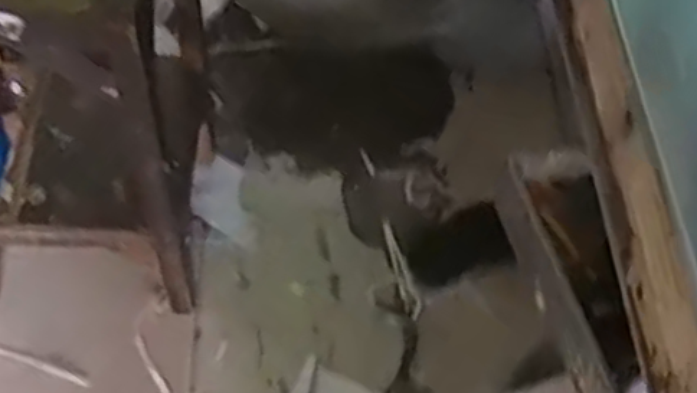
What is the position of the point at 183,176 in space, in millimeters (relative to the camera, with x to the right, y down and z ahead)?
(-204, -26, 1126)

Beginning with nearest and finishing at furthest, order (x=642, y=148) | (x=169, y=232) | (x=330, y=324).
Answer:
(x=642, y=148) < (x=169, y=232) < (x=330, y=324)

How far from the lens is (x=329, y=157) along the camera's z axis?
1.387 metres

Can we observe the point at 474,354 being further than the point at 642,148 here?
Yes

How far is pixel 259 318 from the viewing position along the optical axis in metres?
1.249

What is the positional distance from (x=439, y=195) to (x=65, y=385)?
591mm

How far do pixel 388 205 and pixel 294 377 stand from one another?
308 mm

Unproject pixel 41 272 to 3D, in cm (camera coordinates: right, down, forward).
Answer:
(-42.6, 10.6, 127.2)

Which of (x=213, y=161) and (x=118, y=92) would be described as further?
(x=213, y=161)

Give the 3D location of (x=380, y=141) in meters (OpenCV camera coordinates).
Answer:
(0.053, -0.087, 1.396)

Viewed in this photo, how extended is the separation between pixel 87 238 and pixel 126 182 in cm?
11.3

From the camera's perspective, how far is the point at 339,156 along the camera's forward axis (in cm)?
138.8

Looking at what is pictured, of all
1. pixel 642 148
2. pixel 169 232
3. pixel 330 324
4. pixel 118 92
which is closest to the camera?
pixel 642 148

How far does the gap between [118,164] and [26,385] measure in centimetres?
37.7

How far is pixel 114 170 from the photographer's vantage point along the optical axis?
3.327 feet

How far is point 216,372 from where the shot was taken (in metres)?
1.200

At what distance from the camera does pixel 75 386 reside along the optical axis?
3.906 feet

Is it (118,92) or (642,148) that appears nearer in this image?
(642,148)

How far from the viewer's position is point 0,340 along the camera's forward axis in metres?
1.221

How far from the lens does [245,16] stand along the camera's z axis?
1.495 metres

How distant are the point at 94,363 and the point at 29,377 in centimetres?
8.1

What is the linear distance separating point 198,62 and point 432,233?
1.416ft

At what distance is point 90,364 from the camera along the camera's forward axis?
3.968 feet
